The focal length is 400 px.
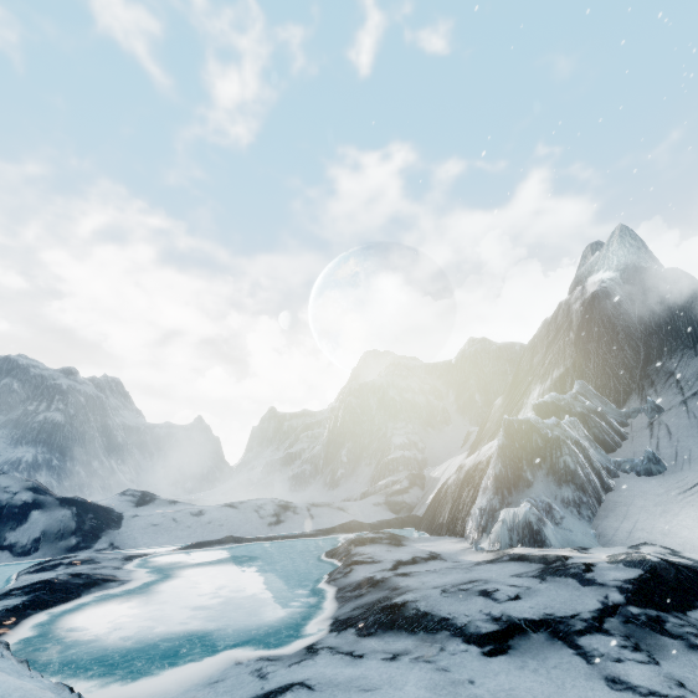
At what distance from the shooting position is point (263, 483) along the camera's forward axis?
68302mm

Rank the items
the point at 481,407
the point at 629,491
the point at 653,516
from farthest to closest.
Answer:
1. the point at 481,407
2. the point at 629,491
3. the point at 653,516

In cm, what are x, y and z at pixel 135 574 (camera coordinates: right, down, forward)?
(-1084, 1159, 2011)

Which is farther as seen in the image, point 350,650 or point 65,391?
point 65,391

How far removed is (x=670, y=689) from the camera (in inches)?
240

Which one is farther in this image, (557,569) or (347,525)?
(347,525)

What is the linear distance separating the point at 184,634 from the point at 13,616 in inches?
260

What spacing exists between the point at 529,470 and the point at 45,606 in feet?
79.2

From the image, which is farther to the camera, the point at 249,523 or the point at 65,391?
the point at 65,391

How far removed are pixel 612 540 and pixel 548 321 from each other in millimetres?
36041

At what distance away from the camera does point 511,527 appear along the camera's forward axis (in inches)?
771

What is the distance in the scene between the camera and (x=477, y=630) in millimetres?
8644

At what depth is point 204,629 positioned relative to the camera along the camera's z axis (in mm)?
12319

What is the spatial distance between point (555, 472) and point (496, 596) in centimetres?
1511

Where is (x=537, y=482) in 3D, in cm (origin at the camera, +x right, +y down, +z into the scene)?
(1108, 791, 2265)

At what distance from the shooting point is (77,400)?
77835 mm

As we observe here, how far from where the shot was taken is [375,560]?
59.3 feet

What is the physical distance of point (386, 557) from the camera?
18893mm

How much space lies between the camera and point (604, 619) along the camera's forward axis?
331 inches

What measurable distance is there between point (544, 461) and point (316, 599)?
53.9 ft

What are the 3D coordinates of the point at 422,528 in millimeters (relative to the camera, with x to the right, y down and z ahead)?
(5905, 14312, 30659)

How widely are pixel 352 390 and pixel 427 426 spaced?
1632 cm

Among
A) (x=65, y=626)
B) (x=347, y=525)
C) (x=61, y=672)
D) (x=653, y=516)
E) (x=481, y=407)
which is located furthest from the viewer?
(x=481, y=407)
